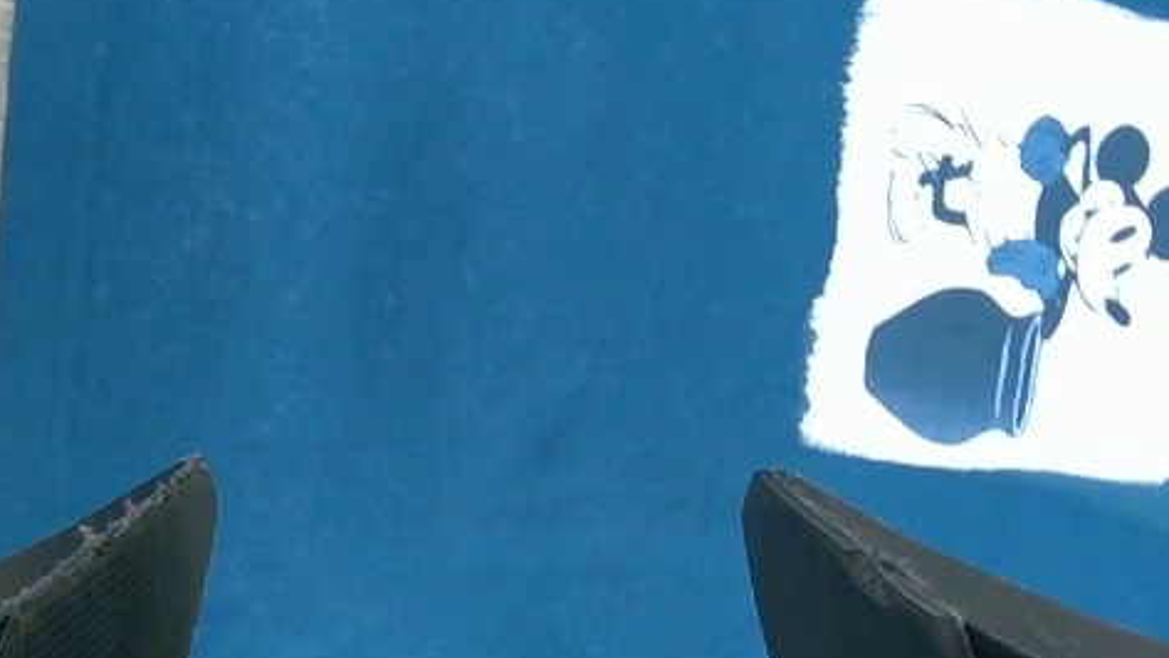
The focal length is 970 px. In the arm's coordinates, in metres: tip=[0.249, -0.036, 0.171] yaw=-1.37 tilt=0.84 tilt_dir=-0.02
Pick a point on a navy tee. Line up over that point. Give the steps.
Navy tee: at (525, 154)
Going straight down, the gripper lands at: (371, 391)
Offset right in the picture ≈ 0.050 m
Offset up in the picture ≈ 0.075 m
Picture right, in the arm's axes = (cos(yaw), sin(yaw)) = (cos(-1.37), sin(-1.37)) = (0.199, -0.980)
Picture up, in the arm's axes = (-sin(yaw), cos(yaw)) = (0.980, 0.199)
Move = offset right * picture right + offset up * picture up = 0.050 * (0.199, -0.980) + 0.075 * (0.980, 0.199) = (0.083, -0.034) m
New position = tip + move = (0.249, -0.036) + (0.083, -0.034) = (0.332, -0.070) m
Distance to move = sqrt(0.083^2 + (-0.034)^2) = 0.090 m
Lined up to begin with (within 0.02 m)? 0.090 >= 0.02, so no
